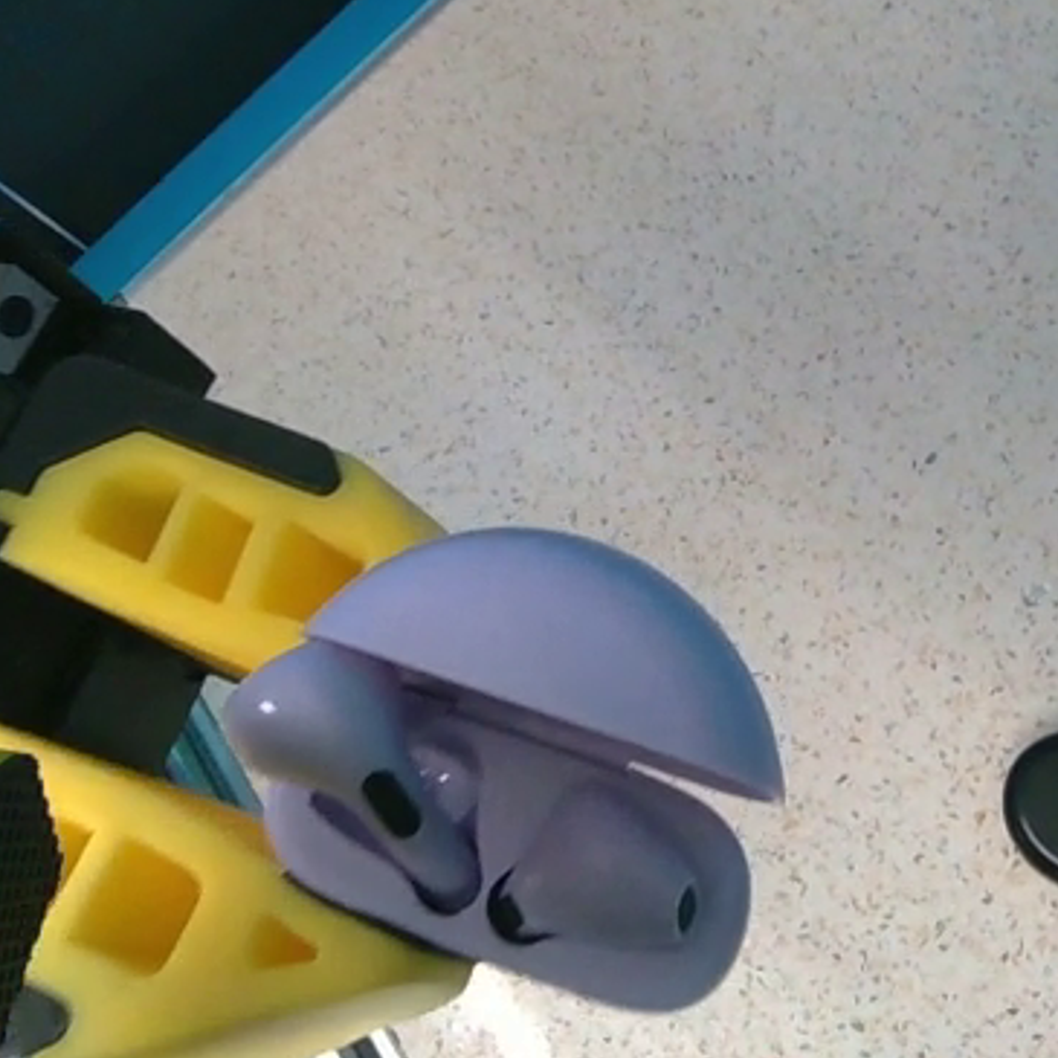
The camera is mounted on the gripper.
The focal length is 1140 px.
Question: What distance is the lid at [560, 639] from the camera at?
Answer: approximately 9.9 cm

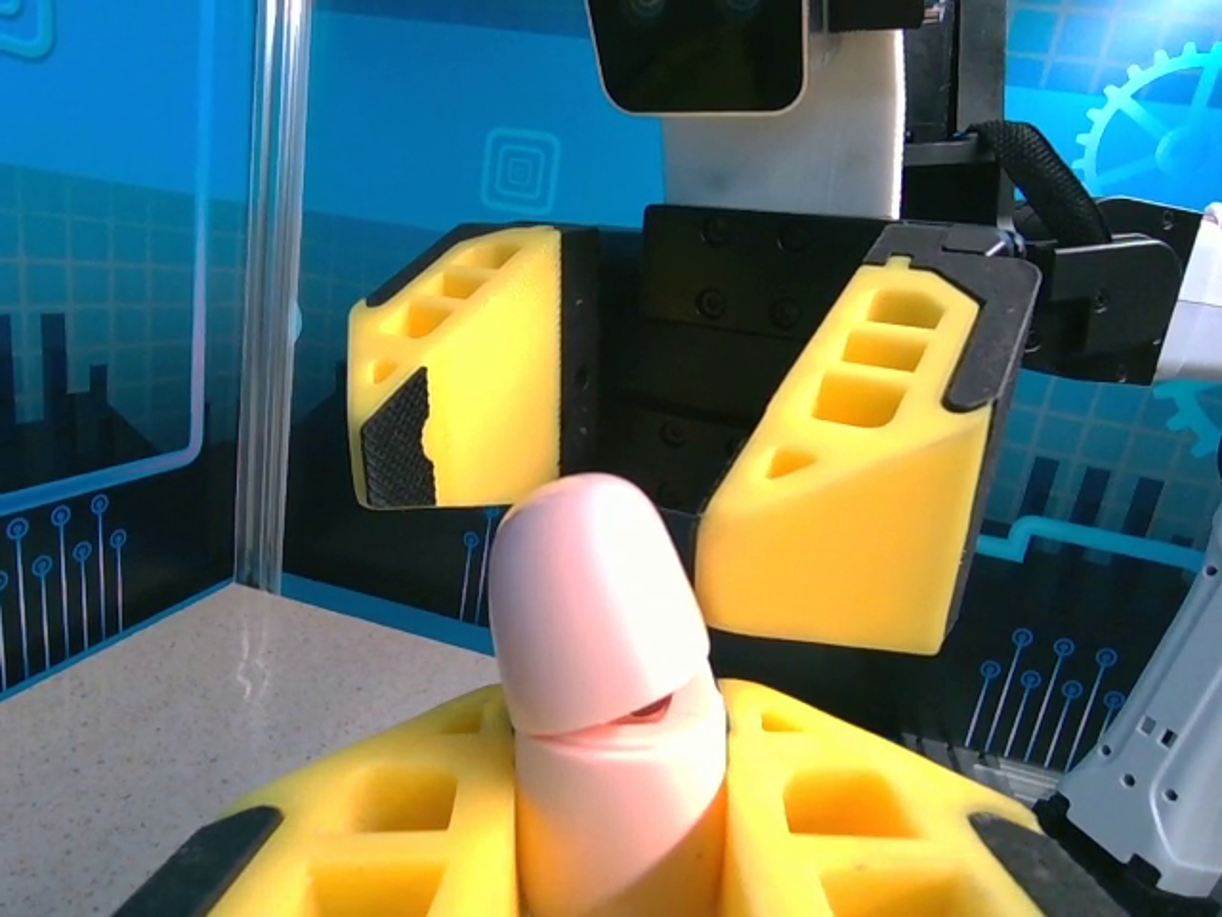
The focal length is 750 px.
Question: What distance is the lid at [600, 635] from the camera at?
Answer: approximately 6.4 cm

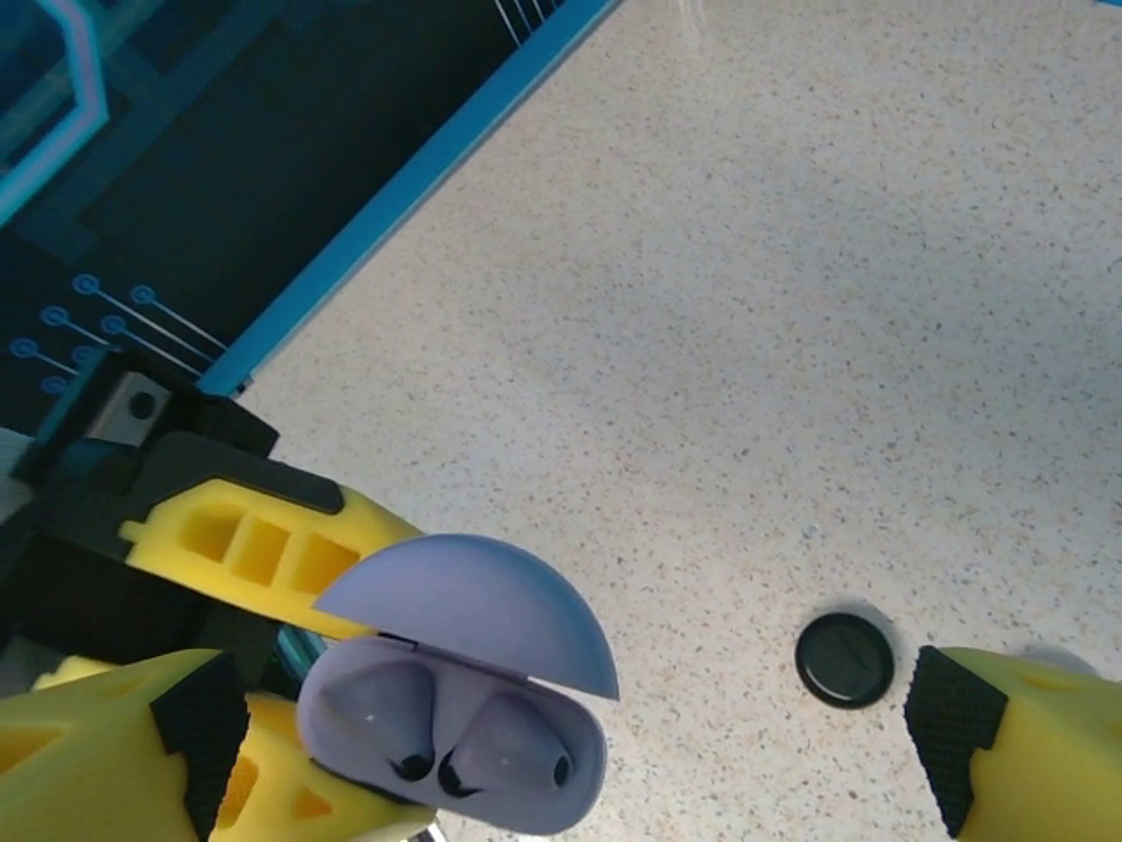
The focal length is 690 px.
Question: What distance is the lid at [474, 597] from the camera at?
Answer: approximately 9.6 cm

